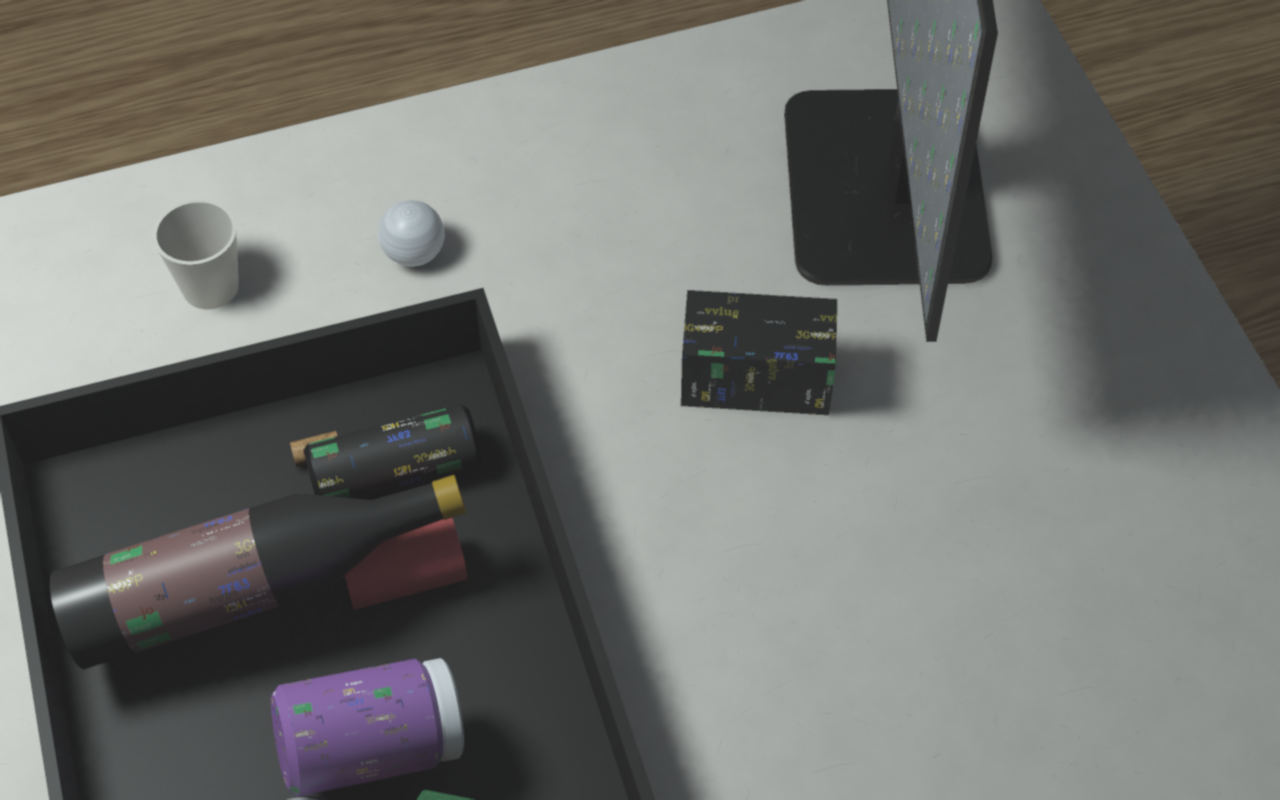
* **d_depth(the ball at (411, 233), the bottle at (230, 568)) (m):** 0.25
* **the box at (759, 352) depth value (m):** 1.64
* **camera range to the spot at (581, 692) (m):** 1.55
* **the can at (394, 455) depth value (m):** 1.61
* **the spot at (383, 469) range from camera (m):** 1.61
